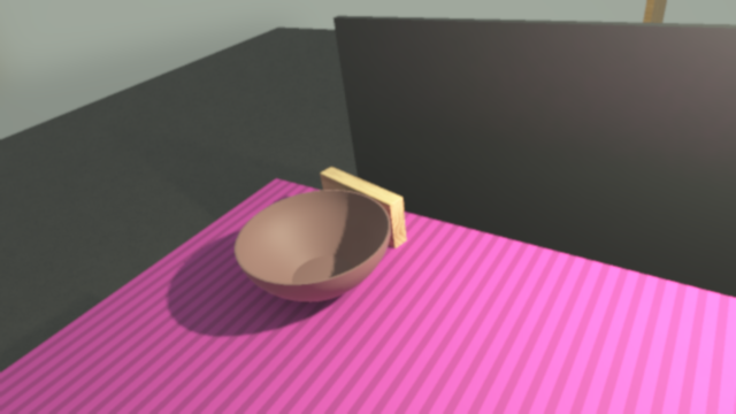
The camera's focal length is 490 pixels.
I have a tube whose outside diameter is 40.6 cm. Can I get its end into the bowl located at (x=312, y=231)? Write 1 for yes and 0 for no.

0

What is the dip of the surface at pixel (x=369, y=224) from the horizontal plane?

57°

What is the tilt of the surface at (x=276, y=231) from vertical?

34°

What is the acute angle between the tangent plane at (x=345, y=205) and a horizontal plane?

68°

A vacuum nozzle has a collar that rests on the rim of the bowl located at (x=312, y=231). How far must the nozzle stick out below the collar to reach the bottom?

8.8 cm

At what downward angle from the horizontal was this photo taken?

33°

